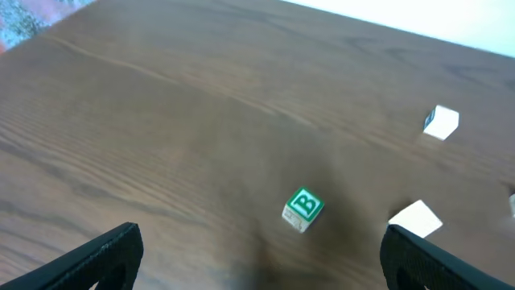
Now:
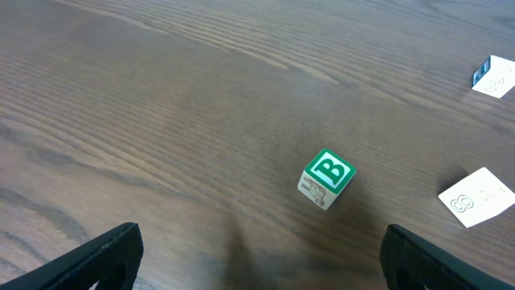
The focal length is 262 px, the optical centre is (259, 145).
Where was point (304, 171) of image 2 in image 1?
[286, 205]
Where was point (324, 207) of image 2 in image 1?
[301, 230]
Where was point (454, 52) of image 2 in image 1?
[412, 99]
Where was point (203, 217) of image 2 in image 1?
[210, 238]
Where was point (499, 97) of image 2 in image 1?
[443, 138]
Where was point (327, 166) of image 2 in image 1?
[303, 200]
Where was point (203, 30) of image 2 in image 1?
[207, 80]
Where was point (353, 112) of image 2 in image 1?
[327, 152]
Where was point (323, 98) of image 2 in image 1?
[303, 141]
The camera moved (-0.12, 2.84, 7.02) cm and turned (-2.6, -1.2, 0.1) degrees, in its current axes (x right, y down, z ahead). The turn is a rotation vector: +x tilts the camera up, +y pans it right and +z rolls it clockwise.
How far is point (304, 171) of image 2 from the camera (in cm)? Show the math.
Same point in image 1: (286, 205)
Lens distortion: small
Corrected for the turn = (286, 205) rotated by (2.6, 1.2, -0.1) degrees = (291, 193)
Parallax in y = 193 − 171 = 22 px
Pixels from centre = 193 − 145 = 48 px
Depth = (focal length × move down − pixels from centre × move ahead) / parallax = (262 × 2.84 − 48 × 7.02) / 22 = (744.08 − 336.96) / 22 = 407.12 / 22 = 18.5 cm
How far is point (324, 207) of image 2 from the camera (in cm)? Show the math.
Same point in image 1: (301, 230)
Lens distortion: small
Corrected for the turn = (301, 230) rotated by (2.6, 1.2, -0.1) degrees = (306, 217)
Parallax in x = 306 − 324 = -18 px
Pixels from centre = 306 − 259 = 47 px
Depth = (focal length × move right − pixels from centre × move ahead) / parallax = (262 × (-0.12) − 47 × 7.02) / (-18) = (-31.44 − 329.94) / (-18) = -361.38 / (-18) = 20.1 cm
